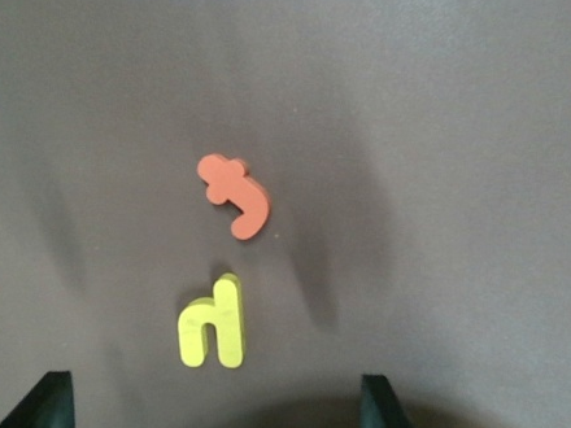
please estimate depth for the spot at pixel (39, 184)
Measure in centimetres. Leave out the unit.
18.3
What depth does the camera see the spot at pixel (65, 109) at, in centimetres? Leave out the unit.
17.6
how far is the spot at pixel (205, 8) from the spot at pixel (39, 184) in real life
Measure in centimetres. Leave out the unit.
8.9
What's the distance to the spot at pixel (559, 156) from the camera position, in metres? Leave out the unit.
0.164
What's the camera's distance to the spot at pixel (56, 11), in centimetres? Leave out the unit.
16.9
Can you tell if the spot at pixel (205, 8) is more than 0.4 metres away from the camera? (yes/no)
no
